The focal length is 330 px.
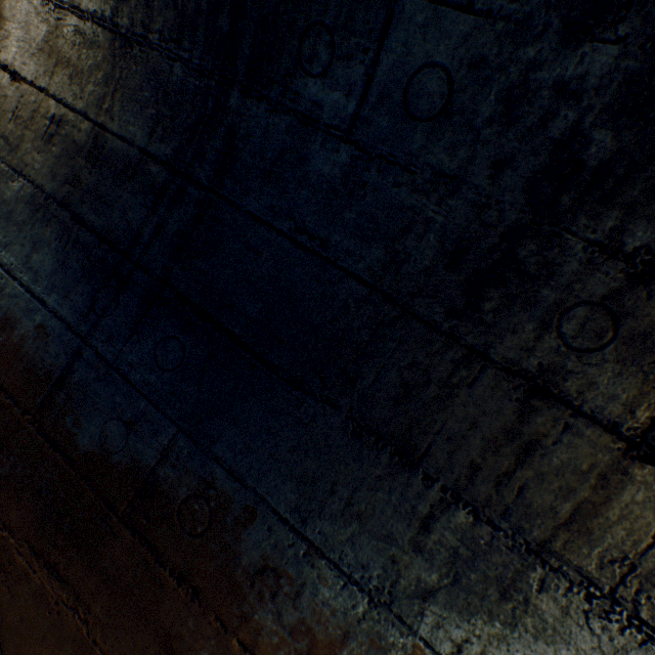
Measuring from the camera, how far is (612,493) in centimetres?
73

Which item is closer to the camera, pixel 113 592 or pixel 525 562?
pixel 525 562

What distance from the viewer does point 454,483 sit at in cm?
81

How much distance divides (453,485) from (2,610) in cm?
150

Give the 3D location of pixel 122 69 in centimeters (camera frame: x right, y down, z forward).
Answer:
(-75, -94, 119)

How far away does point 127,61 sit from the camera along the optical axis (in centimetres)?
117

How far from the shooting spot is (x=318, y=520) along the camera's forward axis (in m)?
0.88

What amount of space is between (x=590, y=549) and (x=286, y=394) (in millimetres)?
797

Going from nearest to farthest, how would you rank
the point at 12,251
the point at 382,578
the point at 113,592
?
1. the point at 382,578
2. the point at 113,592
3. the point at 12,251

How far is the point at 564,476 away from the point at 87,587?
1390 mm

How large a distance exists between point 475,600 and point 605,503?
372 mm

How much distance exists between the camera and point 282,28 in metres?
0.90

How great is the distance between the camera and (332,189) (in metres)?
0.94

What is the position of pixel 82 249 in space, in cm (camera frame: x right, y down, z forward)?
(-90, -29, 120)

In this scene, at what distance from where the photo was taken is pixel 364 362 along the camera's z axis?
90 centimetres

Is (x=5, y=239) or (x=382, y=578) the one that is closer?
(x=382, y=578)

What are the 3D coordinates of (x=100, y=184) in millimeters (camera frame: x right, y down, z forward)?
(-840, -529, 1213)

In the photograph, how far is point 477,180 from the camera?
79 cm

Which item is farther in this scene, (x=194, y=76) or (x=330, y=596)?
(x=194, y=76)

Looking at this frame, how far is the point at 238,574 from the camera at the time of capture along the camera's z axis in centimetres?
91

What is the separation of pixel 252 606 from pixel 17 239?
60.7 inches

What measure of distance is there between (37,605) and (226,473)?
785 millimetres

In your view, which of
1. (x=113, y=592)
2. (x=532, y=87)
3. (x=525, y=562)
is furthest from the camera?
(x=113, y=592)
